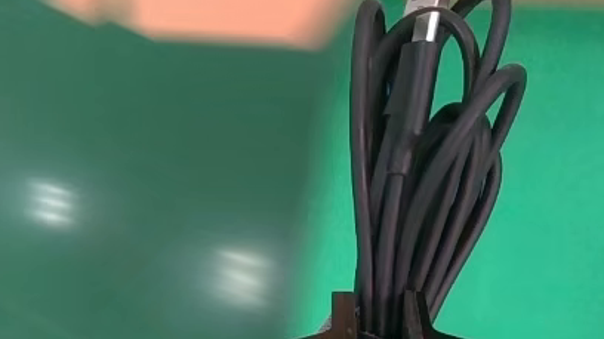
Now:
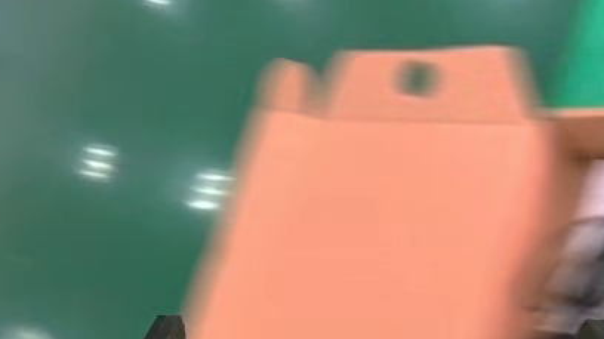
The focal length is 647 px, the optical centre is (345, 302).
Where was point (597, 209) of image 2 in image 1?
out of view
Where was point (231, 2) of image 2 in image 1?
out of view
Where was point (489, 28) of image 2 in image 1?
out of view
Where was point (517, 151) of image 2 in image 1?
out of view
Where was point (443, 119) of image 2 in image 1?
out of view
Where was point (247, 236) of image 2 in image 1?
out of view
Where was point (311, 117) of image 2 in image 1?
out of view
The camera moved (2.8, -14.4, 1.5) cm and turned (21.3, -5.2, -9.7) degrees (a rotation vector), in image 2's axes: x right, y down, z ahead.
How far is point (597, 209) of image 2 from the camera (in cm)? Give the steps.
In image 1: out of view, so can't triangulate
Depth: about 36.9 cm
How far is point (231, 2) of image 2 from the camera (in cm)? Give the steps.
In image 1: out of view, so can't triangulate
Depth: about 60.6 cm
